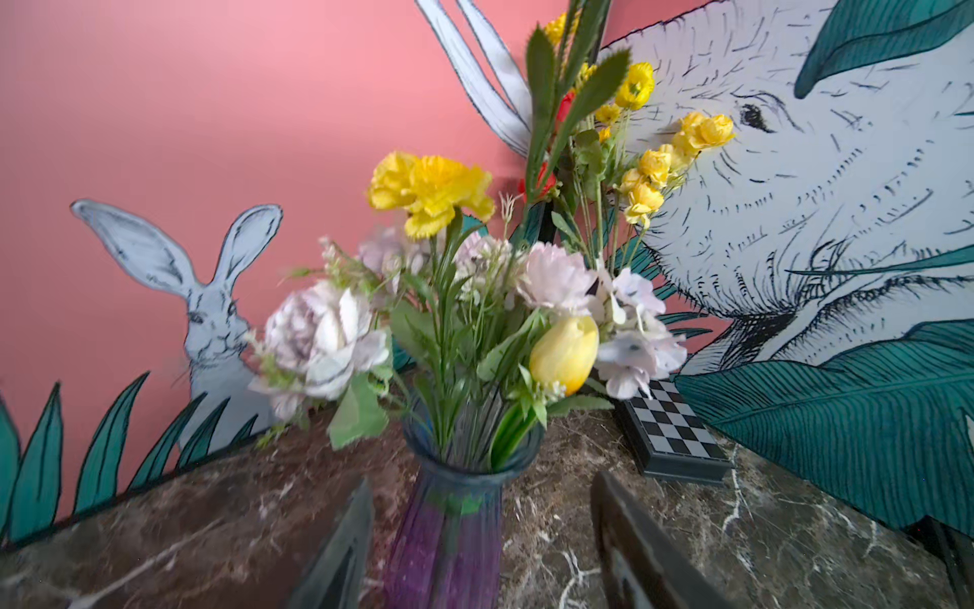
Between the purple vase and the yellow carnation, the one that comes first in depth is the yellow carnation.
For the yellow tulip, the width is 3 cm.
